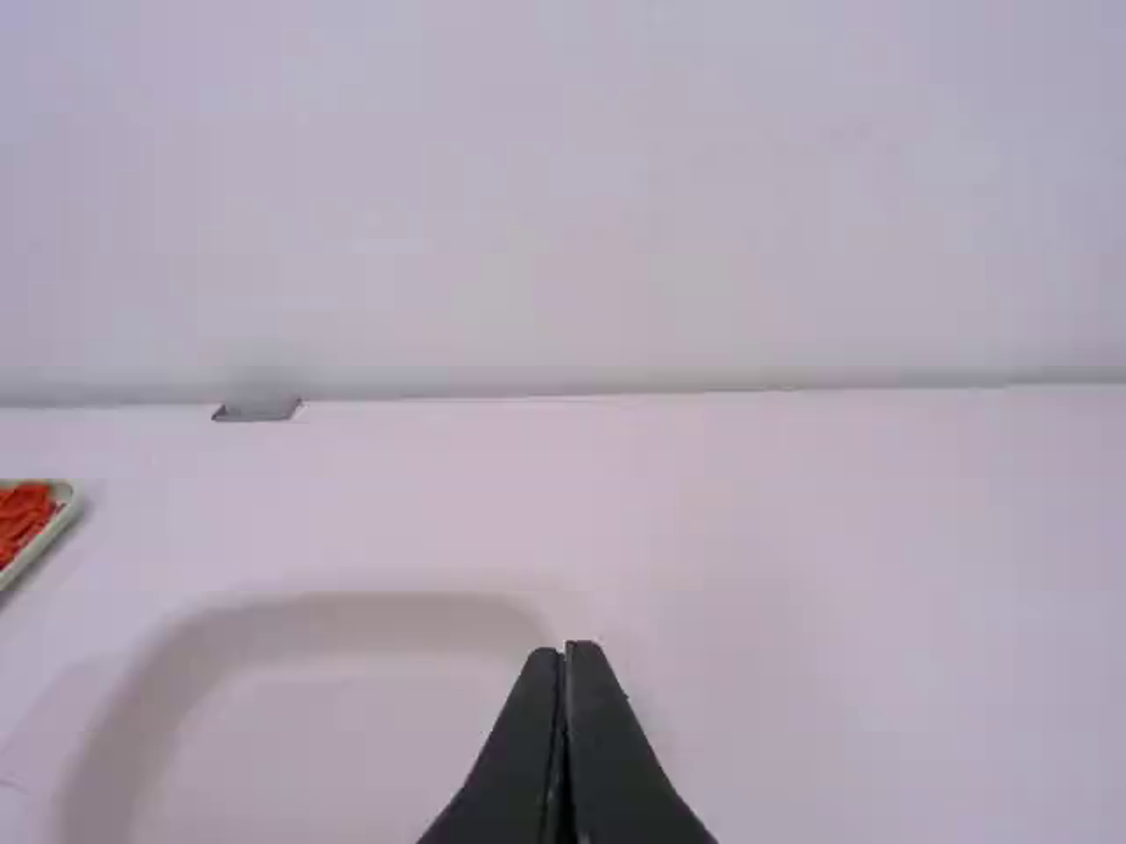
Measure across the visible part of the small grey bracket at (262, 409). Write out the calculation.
Real span ≈ 6.9 cm
Edge pixels: (219, 409), (298, 409)
Span in the image = 298 - 219 = 79 px
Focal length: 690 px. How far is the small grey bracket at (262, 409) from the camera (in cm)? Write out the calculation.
Distance from the camera = focal length · real span / span in the image = 690 · 6.9 / 79 = 60.3 cm
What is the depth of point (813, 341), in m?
0.59
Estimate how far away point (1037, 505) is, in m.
0.44
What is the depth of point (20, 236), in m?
0.53
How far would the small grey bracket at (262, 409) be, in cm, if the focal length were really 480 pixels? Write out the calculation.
Distance from the camera = focal length · real span / span in the image = 480 · 6.9 / 79 = 41.9 cm
